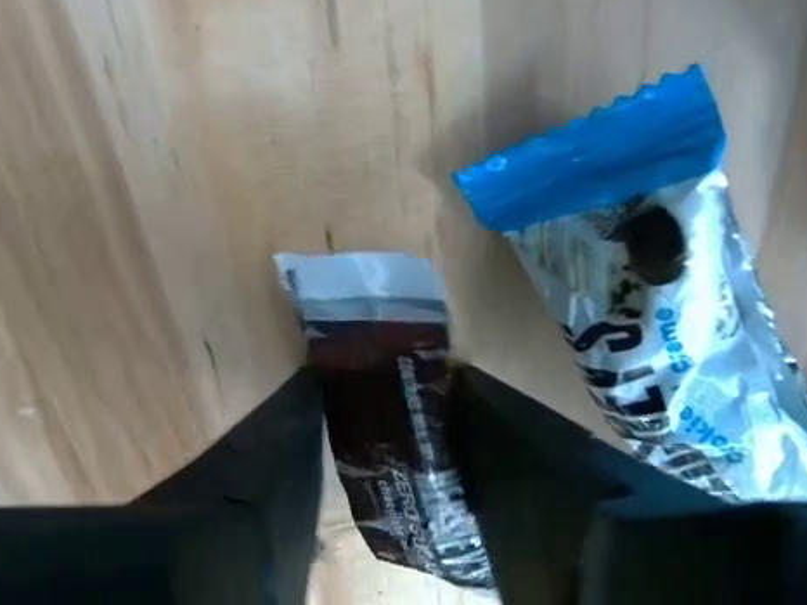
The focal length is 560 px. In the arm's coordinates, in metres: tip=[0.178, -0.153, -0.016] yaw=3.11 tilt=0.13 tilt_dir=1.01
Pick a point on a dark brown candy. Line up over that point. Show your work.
Dark brown candy: at (378, 371)
Spot straight below the gripper: (398, 388)
Gap right in the image ≈ -0.003 m
Gap up in the image ≈ 0.013 m
Image right, in the arm's axes = (cos(yaw), sin(yaw)) = (cos(3.11), sin(3.11)) = (-1.000, 0.032)
Image up, in the arm's axes = (-sin(yaw), cos(yaw)) = (-0.032, -1.000)
Move = gap right * image right + gap up * image up = -0.003 * (-1.000, 0.032) + 0.013 * (-0.032, -1.000) = (0.003, -0.013) m
Target = tip + move = (0.178, -0.153) + (0.003, -0.013) = (0.181, -0.166) m
Distance to move = sqrt(0.003^2 + (-0.013)^2) = 0.013 m
Already lined up (within 0.02 m)? 0.013 < 0.02, so yes
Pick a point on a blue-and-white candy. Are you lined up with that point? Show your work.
Blue-and-white candy: at (646, 311)
Spot straight below the gripper: (398, 388)
Gap right in the image ≈ 0.031 m
Gap up in the image ≈ 0.031 m
Image right, in the arm's axes = (cos(yaw), sin(yaw)) = (cos(3.11), sin(3.11)) = (-1.000, 0.032)
Image up, in the arm's axes = (-sin(yaw), cos(yaw)) = (-0.032, -1.000)
Move = gap right * image right + gap up * image up = 0.031 * (-1.000, 0.032) + 0.031 * (-0.032, -1.000) = (-0.032, -0.030) m
Target = tip + move = (0.178, -0.153) + (-0.032, -0.030) = (0.146, -0.183) m
Distance to move = sqrt((-0.032)^2 + (-0.030)^2) = 0.044 m
Lined up (within 0.02 m)? 0.044 >= 0.02, so no
